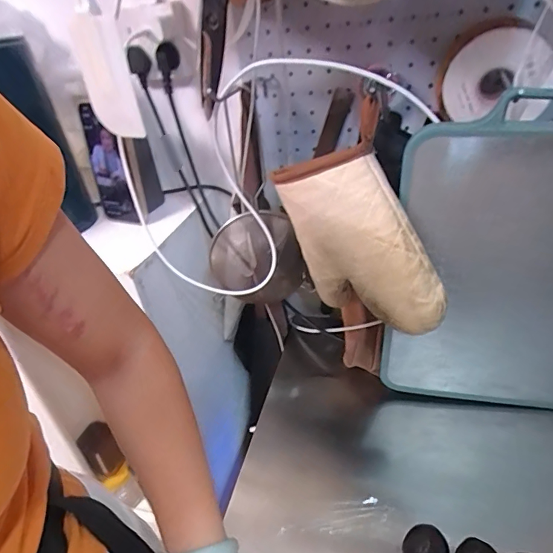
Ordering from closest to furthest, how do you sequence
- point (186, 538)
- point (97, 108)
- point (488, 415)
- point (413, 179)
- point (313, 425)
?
point (186, 538) < point (413, 179) < point (97, 108) < point (488, 415) < point (313, 425)

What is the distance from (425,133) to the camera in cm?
38.3

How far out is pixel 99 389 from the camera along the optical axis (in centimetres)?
34.1

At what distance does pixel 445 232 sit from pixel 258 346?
15.91 inches

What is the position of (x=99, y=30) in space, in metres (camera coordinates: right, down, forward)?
(-0.172, -0.240, 0.414)

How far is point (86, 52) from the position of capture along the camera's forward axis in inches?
16.92

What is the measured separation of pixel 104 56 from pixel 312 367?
53.7 cm

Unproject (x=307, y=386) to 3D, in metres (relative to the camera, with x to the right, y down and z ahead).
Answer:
(0.055, 0.196, 0.756)

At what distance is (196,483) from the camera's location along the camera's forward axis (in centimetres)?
35.8

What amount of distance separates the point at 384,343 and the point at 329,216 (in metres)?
0.221

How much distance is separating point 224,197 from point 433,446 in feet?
1.632

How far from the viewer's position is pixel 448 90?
0.467 metres

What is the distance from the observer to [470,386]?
54.6cm

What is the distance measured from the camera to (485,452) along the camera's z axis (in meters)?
0.582

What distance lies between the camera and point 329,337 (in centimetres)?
65.4

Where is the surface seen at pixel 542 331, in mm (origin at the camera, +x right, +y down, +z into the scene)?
(293, 60, 466)

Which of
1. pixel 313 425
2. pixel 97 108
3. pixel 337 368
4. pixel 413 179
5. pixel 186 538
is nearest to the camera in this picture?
pixel 186 538

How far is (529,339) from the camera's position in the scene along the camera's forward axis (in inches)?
18.81

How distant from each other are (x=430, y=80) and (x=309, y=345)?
0.421 m

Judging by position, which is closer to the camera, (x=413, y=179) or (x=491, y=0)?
(x=413, y=179)

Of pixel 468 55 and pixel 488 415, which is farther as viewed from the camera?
pixel 488 415

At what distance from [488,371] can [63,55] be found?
755mm

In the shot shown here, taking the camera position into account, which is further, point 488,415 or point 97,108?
point 488,415
